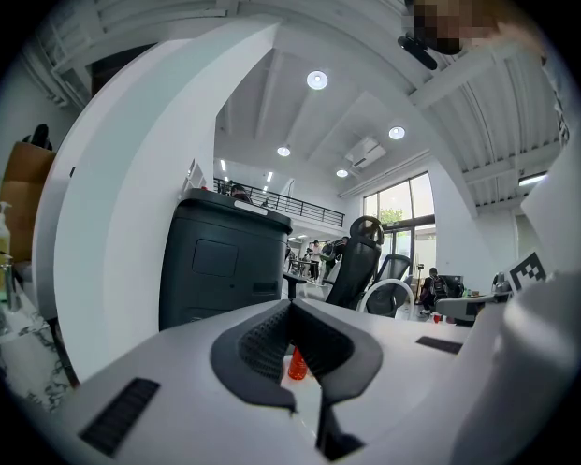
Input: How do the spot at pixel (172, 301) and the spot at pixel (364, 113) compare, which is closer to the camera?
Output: The spot at pixel (172, 301)
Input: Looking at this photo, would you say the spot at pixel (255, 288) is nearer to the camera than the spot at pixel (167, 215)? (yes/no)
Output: No
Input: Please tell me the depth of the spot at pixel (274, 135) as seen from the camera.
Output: Roughly 519.3 cm
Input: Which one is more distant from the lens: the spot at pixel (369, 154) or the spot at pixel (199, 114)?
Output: The spot at pixel (369, 154)
